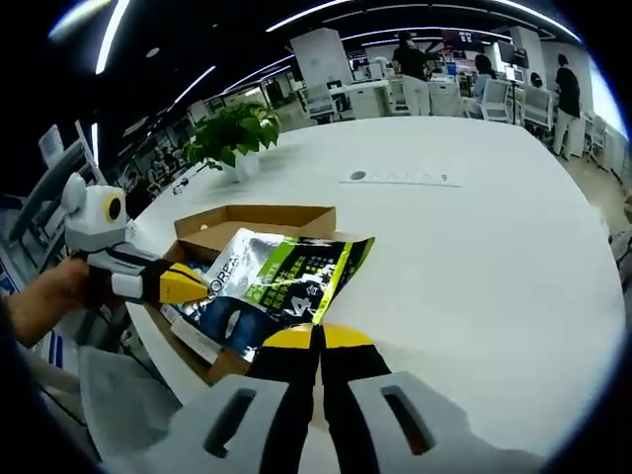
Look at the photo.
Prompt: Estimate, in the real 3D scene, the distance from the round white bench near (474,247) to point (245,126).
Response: about 671 millimeters

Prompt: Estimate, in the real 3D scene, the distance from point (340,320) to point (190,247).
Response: about 316 millimeters

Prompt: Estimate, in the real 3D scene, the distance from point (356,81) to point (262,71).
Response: about 2811 millimeters

